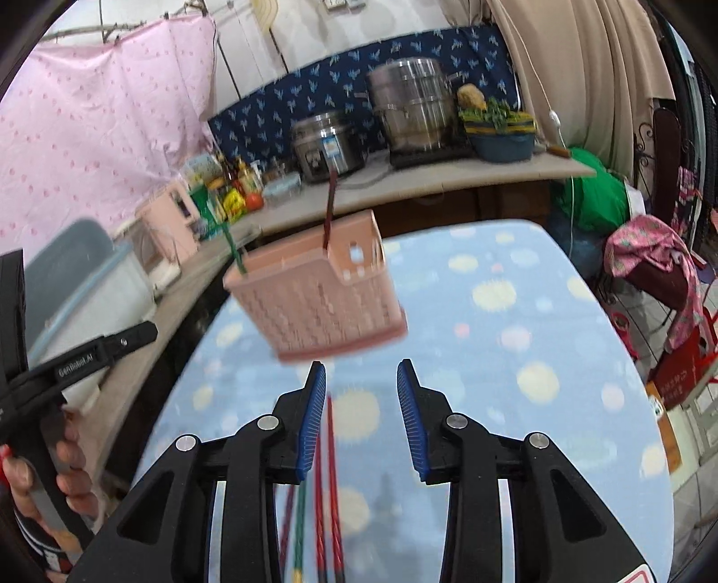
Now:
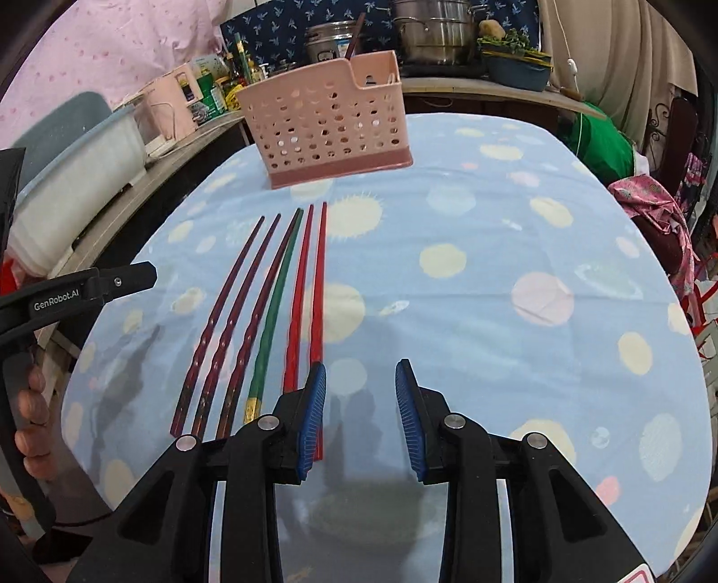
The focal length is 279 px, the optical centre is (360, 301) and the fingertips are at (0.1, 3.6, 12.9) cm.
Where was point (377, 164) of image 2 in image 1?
[373, 342]
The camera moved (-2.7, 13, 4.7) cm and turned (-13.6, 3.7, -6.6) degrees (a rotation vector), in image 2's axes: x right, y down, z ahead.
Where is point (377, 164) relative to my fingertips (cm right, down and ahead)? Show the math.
In image 1: (373, 342)
Lens distortion: too large to triangulate
Depth by eye: about 30.3 cm
Right of the camera: about 2.0 cm
Down from the camera: about -16.3 cm
From the fingertips = (right, down, depth) - fingertips = (2.0, -16.3, 30.3) - (0.1, 3.6, 12.9) = (1.9, -19.9, 17.4) cm
Between the fingers? no
